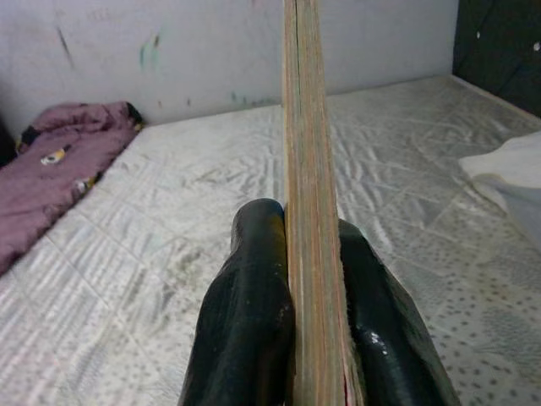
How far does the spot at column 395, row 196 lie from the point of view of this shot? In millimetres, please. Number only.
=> 724
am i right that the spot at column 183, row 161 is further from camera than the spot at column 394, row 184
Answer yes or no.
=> Yes
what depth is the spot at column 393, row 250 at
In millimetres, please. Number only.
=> 593
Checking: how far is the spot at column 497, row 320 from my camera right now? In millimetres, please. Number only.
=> 455
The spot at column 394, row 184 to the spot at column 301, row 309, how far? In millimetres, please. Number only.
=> 748
